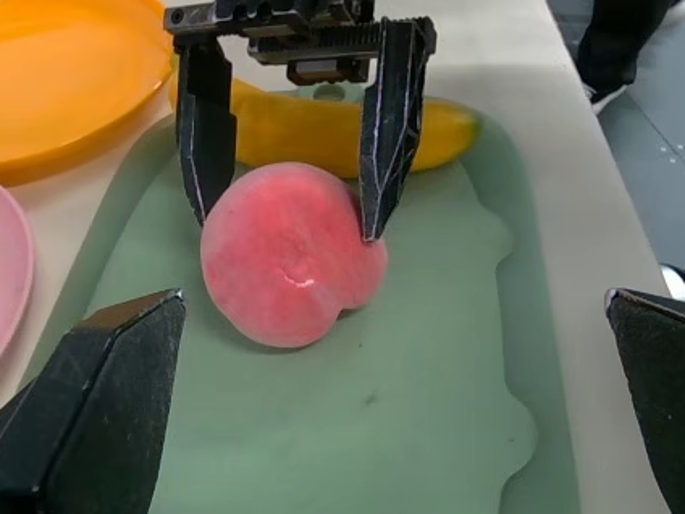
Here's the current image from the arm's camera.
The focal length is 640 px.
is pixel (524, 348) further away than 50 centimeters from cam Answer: No
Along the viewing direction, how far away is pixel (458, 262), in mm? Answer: 269 millimeters
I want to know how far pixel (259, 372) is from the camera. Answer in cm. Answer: 23.8 centimeters
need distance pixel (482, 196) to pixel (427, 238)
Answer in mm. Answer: 38 millimeters
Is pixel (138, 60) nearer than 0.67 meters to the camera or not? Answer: Yes
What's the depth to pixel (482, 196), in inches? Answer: 11.6 inches
